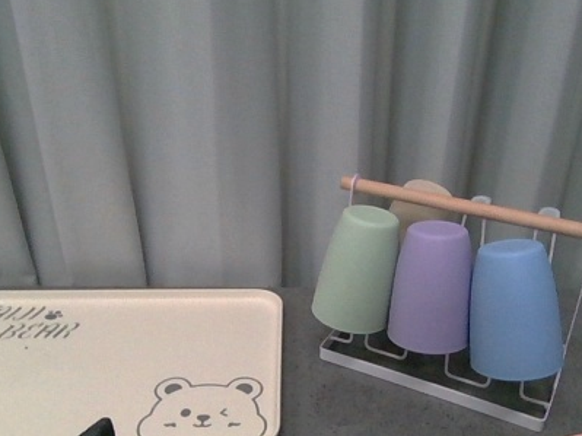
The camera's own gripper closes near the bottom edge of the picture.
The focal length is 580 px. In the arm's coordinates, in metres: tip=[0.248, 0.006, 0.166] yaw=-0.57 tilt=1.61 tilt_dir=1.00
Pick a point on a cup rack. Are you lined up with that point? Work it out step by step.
Cup rack: at (501, 213)
Going straight down, the gripper lands: below the image
Error right in the image ≈ 0.167 m
Error up in the image ≈ 0.403 m
Image right, in the arm's axes = (cos(yaw), sin(yaw)) = (cos(-0.57), sin(-0.57)) = (0.842, -0.540)
Image up, in the arm's axes = (-sin(yaw), cos(yaw)) = (0.540, 0.842)
Move = error right × image right + error up × image up = 0.167 × (0.842, -0.540) + 0.403 × (0.540, 0.842) = (0.358, 0.249) m
Target = tip + move = (0.248, 0.006) + (0.358, 0.249) = (0.606, 0.255) m
Length of the move = √(0.358² + 0.249²) = 0.436 m
Lined up (within 0.02 m)? 0.436 ≥ 0.02, so no
